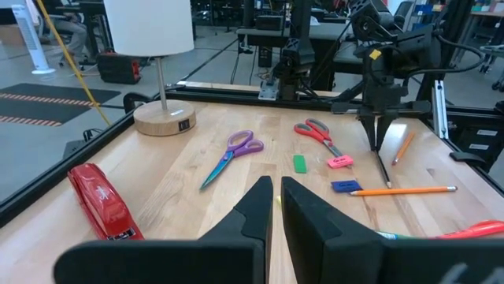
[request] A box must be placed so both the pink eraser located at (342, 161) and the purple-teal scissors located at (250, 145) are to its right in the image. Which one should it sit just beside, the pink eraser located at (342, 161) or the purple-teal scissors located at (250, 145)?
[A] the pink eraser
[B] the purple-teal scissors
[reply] [B] the purple-teal scissors
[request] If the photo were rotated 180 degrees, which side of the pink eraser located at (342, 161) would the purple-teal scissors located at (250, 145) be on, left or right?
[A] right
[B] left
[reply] [A] right
